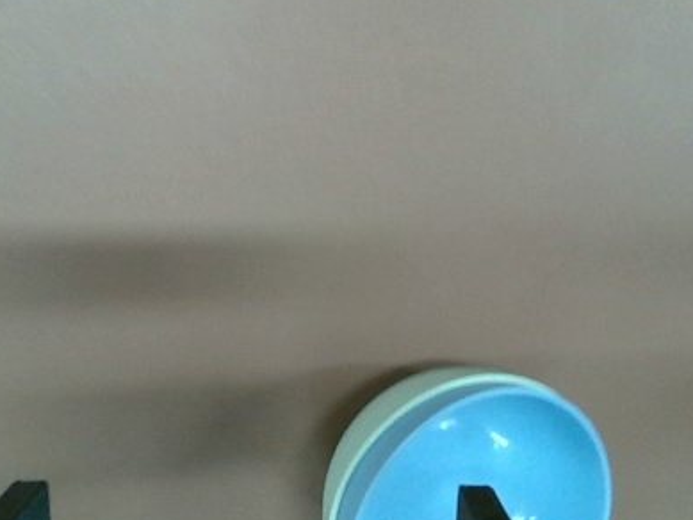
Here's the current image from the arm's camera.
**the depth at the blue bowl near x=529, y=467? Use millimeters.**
about 358 mm

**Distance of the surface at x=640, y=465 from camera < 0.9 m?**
yes

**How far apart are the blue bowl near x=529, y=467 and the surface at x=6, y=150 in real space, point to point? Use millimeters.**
about 288 mm

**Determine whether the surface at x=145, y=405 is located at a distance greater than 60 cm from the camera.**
no

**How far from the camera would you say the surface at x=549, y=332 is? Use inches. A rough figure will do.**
about 15 in

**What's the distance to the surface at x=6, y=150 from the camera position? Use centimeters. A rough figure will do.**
about 27 cm

